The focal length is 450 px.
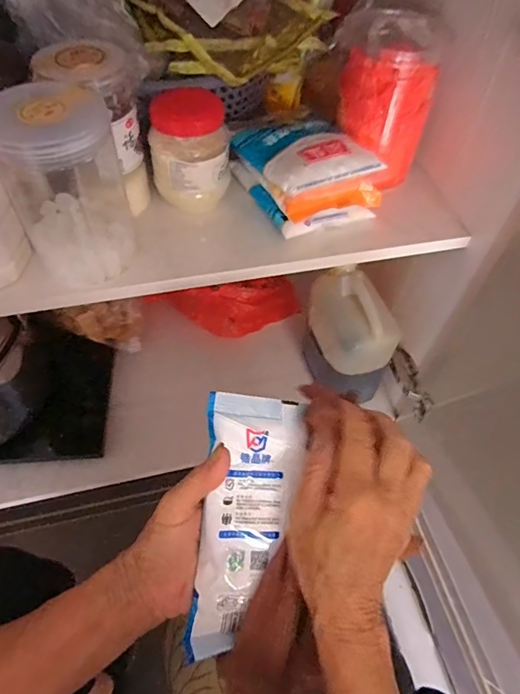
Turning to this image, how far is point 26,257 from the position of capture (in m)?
0.461

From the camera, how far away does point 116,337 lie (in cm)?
76.6

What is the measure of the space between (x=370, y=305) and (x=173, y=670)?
0.569 m

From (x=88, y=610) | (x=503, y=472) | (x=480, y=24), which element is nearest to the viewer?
(x=88, y=610)

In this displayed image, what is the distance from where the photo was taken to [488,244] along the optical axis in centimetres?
49.8

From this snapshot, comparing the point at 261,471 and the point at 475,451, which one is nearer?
the point at 261,471

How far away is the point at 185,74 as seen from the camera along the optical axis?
0.486 meters

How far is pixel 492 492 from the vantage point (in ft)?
2.731

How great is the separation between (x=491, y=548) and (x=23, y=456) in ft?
2.633

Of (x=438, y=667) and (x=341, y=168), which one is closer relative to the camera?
(x=341, y=168)

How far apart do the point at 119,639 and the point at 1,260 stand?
331 millimetres

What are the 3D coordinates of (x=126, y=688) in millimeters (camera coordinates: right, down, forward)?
(-176, 448, 592)

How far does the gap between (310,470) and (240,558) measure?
0.256 ft

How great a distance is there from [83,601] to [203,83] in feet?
1.629

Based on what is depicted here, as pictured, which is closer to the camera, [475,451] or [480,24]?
[480,24]

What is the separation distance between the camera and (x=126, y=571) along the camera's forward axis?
29.7 centimetres

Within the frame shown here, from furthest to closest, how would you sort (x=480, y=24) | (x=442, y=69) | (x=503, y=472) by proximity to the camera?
(x=503, y=472)
(x=442, y=69)
(x=480, y=24)

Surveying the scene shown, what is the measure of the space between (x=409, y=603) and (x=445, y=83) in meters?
0.701

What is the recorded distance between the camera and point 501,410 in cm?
85.4

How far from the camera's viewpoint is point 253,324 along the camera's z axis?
2.746 feet

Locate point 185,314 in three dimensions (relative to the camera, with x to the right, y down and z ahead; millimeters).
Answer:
(-134, -60, 824)

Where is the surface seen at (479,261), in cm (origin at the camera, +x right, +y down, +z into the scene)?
(24.7, -9.6, 51.4)

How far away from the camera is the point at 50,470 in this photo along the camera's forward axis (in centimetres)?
70.0
